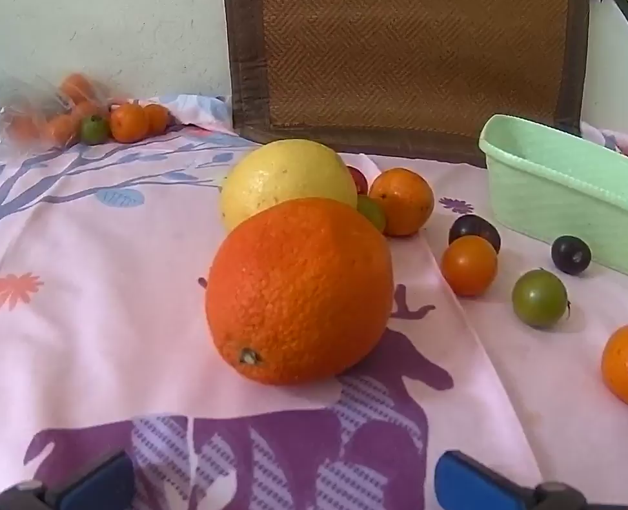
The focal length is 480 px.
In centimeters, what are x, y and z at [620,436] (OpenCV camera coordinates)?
(13.4, 7.1, 16.6)

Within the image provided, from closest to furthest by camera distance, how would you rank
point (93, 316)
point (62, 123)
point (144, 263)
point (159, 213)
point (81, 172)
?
point (93, 316) < point (144, 263) < point (159, 213) < point (81, 172) < point (62, 123)

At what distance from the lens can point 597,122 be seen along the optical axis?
0.524 meters

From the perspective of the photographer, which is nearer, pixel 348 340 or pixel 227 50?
pixel 348 340

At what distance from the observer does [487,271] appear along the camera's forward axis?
228 mm

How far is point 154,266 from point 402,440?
5.89 inches

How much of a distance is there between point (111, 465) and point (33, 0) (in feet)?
1.655

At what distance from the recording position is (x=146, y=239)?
0.258m

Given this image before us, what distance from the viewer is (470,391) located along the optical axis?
18.1 centimetres

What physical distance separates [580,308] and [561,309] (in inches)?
1.54

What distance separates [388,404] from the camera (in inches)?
6.76

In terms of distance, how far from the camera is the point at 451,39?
1.474 ft

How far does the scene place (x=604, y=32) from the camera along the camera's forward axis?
46.1cm

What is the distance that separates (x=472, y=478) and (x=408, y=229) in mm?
179

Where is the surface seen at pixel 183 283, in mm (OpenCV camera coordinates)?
(-62, 13, 225)

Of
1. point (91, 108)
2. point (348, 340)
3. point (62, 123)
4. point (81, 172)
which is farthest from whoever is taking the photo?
point (91, 108)

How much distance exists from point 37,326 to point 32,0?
0.415 metres

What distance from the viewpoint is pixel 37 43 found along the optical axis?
42.6cm

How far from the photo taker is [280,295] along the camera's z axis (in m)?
0.146

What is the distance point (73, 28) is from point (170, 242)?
342mm

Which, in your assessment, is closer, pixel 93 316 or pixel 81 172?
pixel 93 316

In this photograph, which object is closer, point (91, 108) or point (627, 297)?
point (627, 297)

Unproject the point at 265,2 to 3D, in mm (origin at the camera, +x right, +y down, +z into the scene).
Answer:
(-44, -254, 432)
